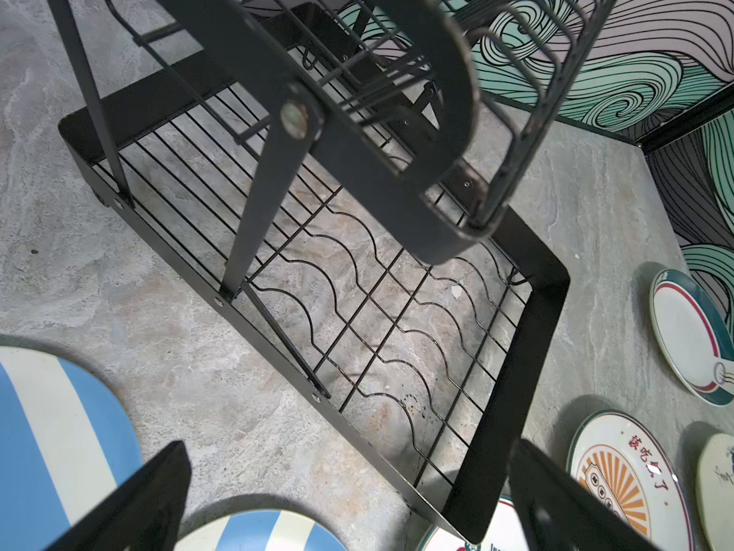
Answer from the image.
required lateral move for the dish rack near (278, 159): left
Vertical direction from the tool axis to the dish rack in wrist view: up
